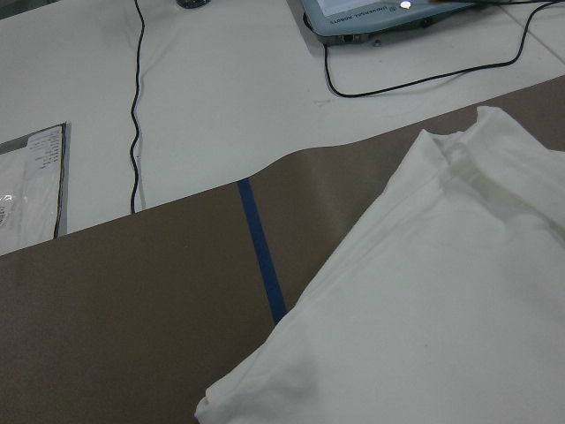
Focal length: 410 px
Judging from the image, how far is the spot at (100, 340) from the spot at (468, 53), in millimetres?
roughly 535 mm
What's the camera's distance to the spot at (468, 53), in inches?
roughly 21.0 in
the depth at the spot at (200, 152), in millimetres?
roughly 515 mm
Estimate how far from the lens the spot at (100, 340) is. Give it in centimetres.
roughly 28.1 cm
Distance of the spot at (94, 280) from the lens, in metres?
roughly 0.309 m
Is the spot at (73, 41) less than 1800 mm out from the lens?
yes
